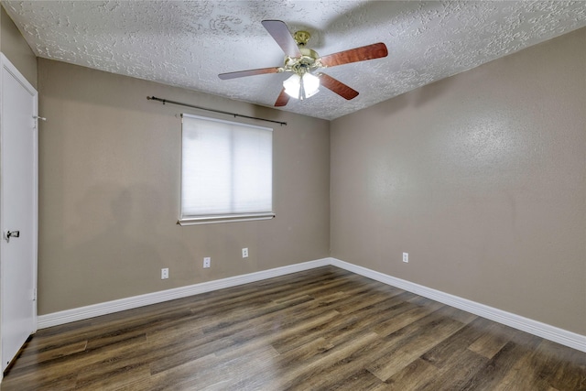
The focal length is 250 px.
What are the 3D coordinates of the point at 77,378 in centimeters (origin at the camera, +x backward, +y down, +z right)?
(-167, 121, -142)

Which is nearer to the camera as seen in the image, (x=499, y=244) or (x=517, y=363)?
(x=517, y=363)

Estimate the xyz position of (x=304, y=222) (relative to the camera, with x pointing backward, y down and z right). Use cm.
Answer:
(-404, 42, 18)

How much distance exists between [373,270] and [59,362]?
3340 mm

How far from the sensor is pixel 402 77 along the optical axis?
108 inches

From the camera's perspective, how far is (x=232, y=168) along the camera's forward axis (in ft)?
10.9

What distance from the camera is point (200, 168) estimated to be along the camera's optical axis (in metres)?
3.09

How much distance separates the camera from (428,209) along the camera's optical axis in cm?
298

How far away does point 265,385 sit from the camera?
1.62m

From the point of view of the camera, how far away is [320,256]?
4.21 meters

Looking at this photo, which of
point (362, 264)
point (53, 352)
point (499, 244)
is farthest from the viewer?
point (362, 264)

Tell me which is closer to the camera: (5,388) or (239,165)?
(5,388)

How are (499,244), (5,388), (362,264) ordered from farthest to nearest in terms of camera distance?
(362,264)
(499,244)
(5,388)

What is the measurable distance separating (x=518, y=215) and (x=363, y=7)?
2216 millimetres

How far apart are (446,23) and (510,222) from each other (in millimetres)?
1820

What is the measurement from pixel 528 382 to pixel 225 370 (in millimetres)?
2019

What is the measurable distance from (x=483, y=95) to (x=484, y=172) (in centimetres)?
76

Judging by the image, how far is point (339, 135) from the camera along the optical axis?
415 cm

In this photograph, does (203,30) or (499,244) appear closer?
(203,30)

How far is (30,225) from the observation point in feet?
6.96

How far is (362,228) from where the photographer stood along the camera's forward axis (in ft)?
12.4

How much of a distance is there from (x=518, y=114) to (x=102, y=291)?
14.2ft

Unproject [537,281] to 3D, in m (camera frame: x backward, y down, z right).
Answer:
(-2.20, 0.75, 2.11)
